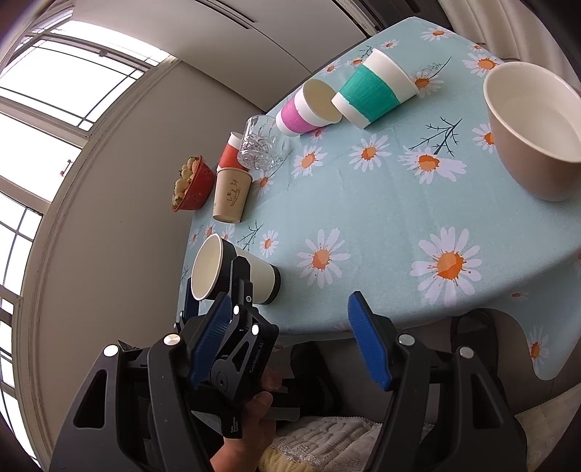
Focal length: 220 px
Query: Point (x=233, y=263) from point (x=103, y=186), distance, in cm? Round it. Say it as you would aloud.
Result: eighty-seven centimetres
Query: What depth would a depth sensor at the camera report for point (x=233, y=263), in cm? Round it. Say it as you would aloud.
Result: nineteen centimetres
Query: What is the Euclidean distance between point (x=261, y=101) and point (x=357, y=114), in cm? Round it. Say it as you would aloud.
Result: one hundred sixty-two centimetres
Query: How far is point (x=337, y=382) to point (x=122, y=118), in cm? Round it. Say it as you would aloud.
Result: one hundred forty-two centimetres
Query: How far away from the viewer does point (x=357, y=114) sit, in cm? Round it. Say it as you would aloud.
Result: twenty-one centimetres
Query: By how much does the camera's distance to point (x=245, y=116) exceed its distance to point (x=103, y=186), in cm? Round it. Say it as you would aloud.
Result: seventy-nine centimetres
